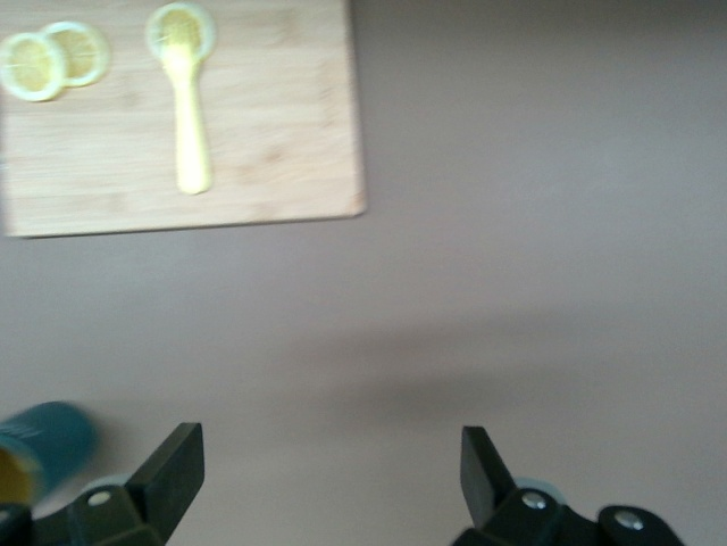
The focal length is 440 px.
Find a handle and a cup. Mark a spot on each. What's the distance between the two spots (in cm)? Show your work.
Handle: pixel (193, 154), depth ≈ 42.7 cm
Cup: pixel (49, 440), depth ≈ 38.4 cm
Difference across the image ≈ 28.6 cm
Depth difference = 42.7 - 38.4 = 4.3 cm
Distance = sqrt(difference across the image^2 + depth difference^2) = sqrt(28.6^2 + 4.3^2) = 28.9 cm
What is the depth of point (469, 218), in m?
0.47
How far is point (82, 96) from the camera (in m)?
0.42
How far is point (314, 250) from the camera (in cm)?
45.4
